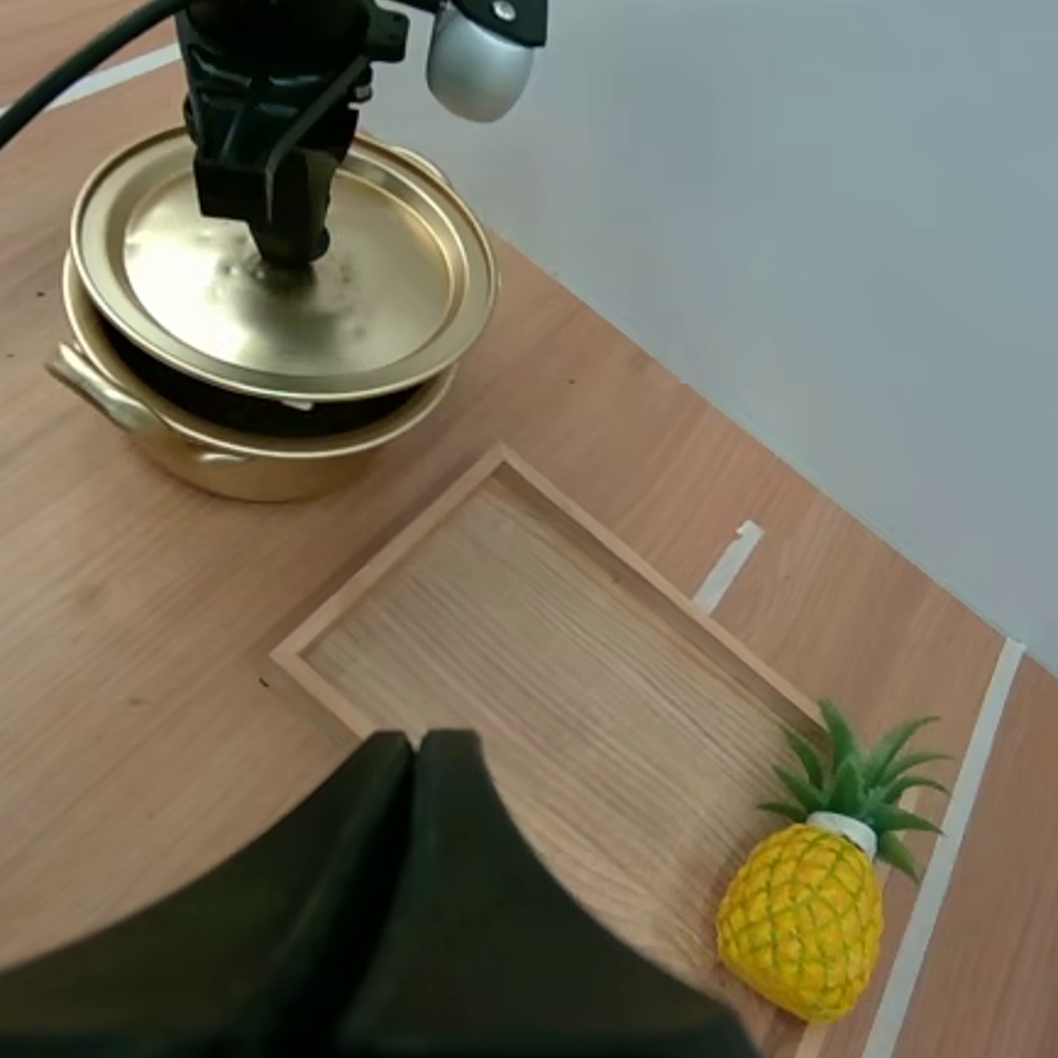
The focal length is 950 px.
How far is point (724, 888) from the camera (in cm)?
40.1
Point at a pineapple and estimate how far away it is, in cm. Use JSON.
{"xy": [802, 902], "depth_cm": 34.9}
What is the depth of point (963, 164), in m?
0.41
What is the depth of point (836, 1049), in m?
0.39
